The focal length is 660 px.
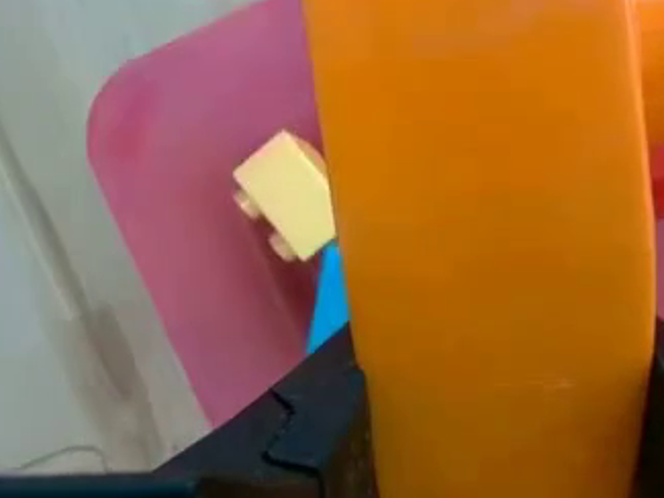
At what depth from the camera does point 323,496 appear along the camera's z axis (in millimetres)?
63

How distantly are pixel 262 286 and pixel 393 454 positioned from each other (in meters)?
0.143

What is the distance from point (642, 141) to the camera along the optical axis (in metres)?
0.072

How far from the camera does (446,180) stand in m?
0.076

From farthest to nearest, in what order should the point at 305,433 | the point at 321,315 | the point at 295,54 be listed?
the point at 295,54 > the point at 321,315 > the point at 305,433

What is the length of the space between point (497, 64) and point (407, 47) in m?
0.010

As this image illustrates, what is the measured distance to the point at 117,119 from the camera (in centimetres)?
23.1

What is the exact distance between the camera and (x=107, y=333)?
0.233m

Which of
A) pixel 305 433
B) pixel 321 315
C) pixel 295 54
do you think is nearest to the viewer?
pixel 305 433

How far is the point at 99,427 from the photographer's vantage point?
23.4 cm

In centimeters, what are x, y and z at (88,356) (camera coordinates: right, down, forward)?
(-7.8, 3.5, 23.4)

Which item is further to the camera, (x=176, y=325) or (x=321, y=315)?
(x=176, y=325)

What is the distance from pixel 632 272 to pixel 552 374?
0.016m

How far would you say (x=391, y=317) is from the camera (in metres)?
0.080

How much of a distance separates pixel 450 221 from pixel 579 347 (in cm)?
2.2

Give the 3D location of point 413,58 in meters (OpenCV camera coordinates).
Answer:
(0.009, -0.021, 0.074)

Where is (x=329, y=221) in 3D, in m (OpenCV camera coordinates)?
(0.000, -0.008, 0.183)

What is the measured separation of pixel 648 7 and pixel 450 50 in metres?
0.028

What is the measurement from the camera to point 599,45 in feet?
0.229

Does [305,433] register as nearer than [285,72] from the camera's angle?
Yes

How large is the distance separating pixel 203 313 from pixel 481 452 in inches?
6.16

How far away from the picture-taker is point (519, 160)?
74 millimetres

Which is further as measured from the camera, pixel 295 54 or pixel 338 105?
pixel 295 54
